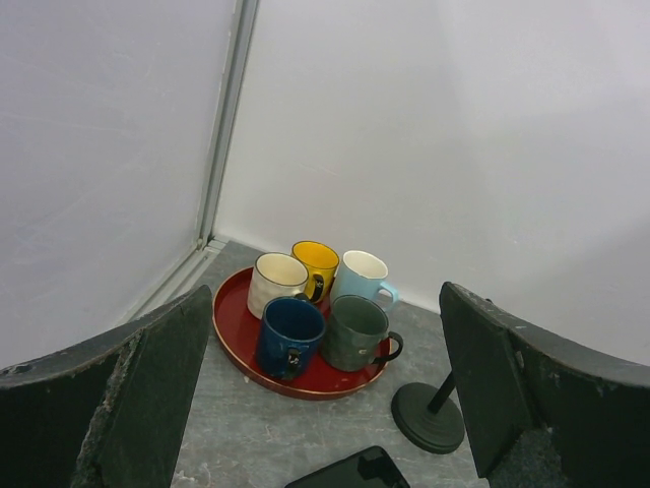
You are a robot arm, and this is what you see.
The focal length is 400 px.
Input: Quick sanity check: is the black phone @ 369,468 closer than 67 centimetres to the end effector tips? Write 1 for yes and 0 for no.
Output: 1
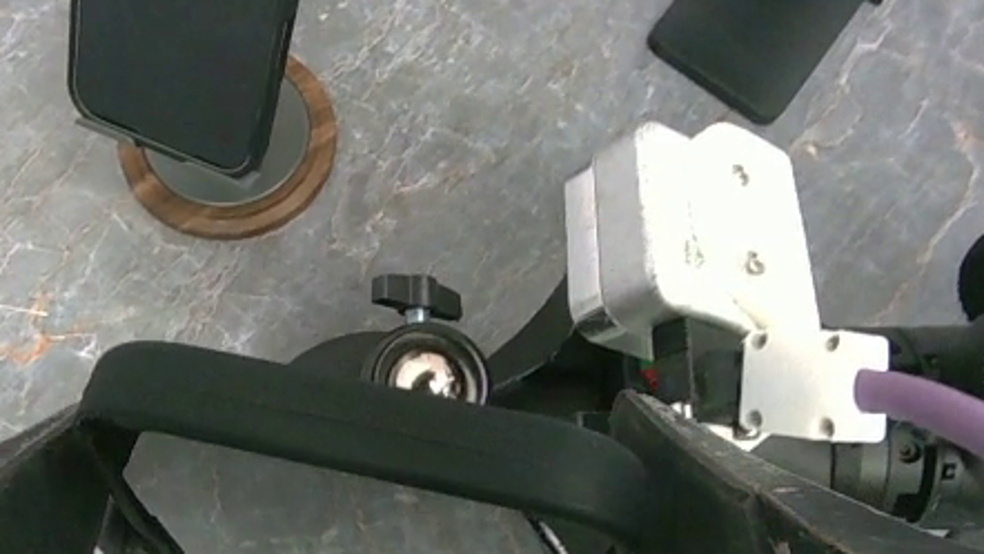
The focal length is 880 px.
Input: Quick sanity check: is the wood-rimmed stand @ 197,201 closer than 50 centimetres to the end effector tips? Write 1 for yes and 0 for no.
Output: 1
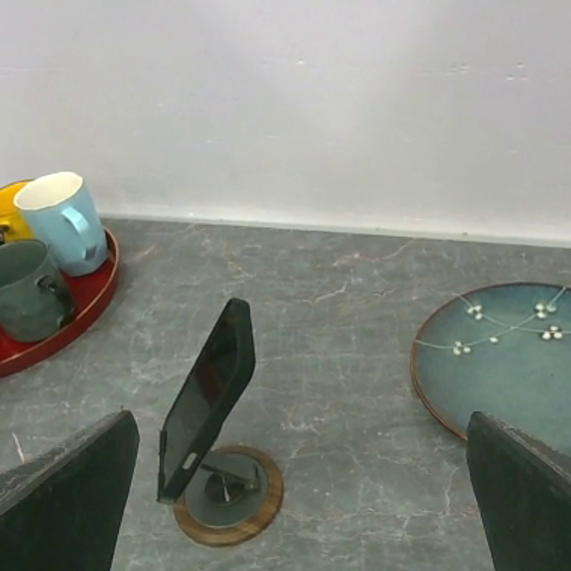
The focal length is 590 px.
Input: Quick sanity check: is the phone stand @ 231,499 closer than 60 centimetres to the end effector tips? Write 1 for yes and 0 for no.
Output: 1
